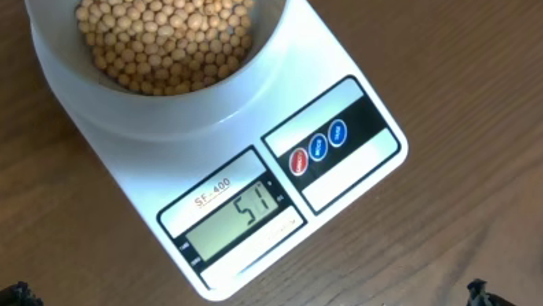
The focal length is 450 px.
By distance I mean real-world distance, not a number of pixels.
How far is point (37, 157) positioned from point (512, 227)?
0.295m

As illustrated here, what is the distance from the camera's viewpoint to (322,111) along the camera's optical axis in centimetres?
26.1

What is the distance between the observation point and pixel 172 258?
0.258 meters

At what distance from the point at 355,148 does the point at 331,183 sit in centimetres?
2.5

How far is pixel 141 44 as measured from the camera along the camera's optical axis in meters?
0.223

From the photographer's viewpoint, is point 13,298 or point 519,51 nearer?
point 13,298

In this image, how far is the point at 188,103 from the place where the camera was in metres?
0.215

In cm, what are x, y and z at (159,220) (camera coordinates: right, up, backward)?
(-6.1, -3.7, -24.0)

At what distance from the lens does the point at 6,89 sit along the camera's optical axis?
0.860ft

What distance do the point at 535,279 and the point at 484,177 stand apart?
0.070m

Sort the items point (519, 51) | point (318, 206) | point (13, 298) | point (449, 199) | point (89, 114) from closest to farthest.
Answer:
1. point (13, 298)
2. point (89, 114)
3. point (318, 206)
4. point (449, 199)
5. point (519, 51)

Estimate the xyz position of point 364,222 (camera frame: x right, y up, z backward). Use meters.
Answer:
(0.056, -0.043, -0.274)

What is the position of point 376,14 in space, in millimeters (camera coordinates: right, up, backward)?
(69, 91, -297)

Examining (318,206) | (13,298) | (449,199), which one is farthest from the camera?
(449,199)

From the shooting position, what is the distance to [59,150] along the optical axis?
260 mm

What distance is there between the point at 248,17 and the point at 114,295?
174 millimetres

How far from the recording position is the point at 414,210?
279mm

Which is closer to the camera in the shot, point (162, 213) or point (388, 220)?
point (162, 213)

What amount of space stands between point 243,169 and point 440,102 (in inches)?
5.47

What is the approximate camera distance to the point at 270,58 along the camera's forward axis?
0.810 feet

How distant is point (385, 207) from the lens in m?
0.277

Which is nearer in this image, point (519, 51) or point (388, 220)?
point (388, 220)

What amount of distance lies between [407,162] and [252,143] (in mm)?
102
